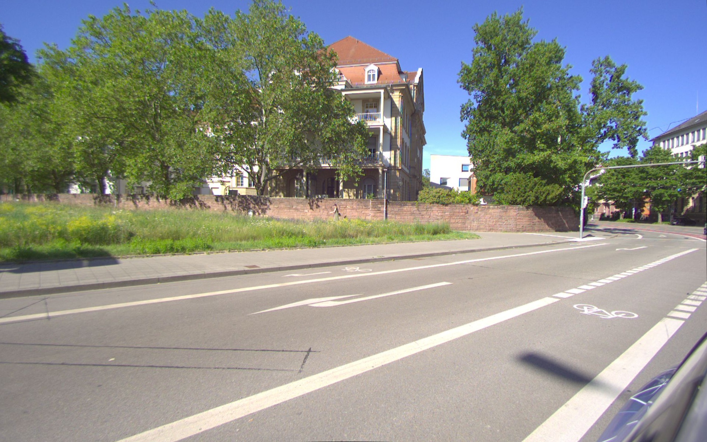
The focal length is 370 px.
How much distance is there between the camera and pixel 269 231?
1496 cm

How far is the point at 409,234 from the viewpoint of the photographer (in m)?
20.1

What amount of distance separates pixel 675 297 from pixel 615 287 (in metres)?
1.10

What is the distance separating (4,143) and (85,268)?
43.2 m

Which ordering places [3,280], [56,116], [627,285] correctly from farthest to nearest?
[56,116] > [627,285] > [3,280]

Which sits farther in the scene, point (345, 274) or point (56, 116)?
point (56, 116)

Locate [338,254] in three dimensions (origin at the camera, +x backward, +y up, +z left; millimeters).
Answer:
(-12474, -1234, 343)

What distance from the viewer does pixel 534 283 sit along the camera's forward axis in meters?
8.31

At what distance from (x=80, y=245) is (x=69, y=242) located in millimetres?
450

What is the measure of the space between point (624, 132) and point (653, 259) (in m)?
21.4

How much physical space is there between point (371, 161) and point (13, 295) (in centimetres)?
3827

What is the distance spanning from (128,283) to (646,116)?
36.0 metres

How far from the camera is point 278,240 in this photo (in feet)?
44.5

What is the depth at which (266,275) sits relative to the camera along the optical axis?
895 centimetres

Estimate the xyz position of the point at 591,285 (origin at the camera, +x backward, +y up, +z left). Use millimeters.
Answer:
(-8181, -1483, -5429)

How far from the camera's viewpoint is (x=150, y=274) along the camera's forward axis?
821 cm

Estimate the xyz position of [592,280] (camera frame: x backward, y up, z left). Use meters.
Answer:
(-8.88, -1.50, -5.92)

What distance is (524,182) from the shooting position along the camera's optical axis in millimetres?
31611

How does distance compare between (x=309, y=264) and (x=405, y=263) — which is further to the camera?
(x=405, y=263)

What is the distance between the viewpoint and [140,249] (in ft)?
34.6

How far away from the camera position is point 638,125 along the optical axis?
29.3 meters

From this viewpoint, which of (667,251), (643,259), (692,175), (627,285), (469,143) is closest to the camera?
(627,285)

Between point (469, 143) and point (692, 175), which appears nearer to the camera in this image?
point (469, 143)
